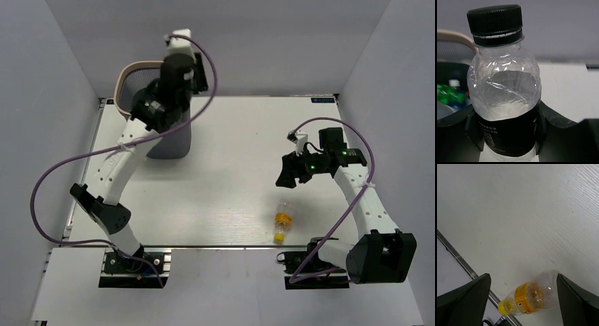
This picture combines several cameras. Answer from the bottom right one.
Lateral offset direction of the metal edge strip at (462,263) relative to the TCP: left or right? left
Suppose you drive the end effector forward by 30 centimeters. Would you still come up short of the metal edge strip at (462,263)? no
